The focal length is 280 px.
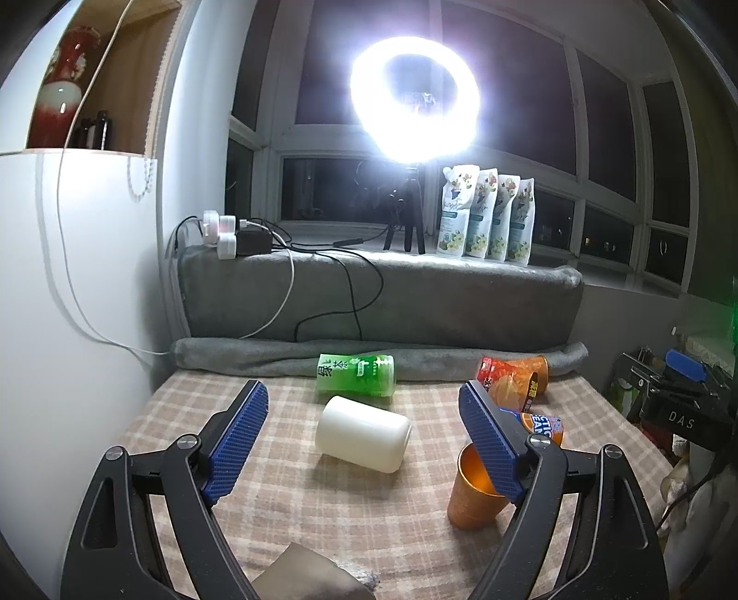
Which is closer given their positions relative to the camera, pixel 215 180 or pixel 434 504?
pixel 434 504

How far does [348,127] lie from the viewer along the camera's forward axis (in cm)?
100.9

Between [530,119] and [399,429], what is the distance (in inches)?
59.99

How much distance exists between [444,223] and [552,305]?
0.31 m

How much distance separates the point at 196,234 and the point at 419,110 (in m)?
0.56

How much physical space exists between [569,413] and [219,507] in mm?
523

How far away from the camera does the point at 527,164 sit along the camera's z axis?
3.526ft

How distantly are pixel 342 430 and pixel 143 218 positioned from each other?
47.2 centimetres

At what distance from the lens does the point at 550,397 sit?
1.361 ft

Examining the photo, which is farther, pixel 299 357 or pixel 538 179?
pixel 538 179

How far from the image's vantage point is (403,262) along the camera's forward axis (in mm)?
465

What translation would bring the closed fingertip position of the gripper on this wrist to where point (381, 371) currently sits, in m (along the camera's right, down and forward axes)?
(0.025, 0.058, 0.272)

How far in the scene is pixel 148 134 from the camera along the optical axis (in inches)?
12.67

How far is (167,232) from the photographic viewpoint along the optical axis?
443mm

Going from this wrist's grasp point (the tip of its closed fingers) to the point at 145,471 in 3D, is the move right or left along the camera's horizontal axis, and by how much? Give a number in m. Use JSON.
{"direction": "left", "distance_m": 0.064}

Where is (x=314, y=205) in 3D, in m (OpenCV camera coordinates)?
(-0.213, -0.443, 1.172)

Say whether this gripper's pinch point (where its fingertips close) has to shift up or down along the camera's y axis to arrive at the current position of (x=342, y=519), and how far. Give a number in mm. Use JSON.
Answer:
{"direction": "down", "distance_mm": 175}

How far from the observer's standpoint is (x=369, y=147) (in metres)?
1.05

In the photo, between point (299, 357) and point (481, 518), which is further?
point (299, 357)

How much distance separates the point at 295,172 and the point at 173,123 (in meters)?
0.77

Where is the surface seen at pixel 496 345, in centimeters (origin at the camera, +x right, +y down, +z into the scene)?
(26.1, 7.6, 51.6)

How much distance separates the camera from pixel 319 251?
18.85 inches

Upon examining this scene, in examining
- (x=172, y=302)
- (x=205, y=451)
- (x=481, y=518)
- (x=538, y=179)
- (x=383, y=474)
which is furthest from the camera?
(x=538, y=179)

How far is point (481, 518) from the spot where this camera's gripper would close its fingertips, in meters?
0.21

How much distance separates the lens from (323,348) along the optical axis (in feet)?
1.56

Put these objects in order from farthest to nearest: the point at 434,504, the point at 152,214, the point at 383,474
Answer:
the point at 152,214, the point at 383,474, the point at 434,504

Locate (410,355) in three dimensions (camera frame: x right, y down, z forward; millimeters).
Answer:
(79, 80, 470)
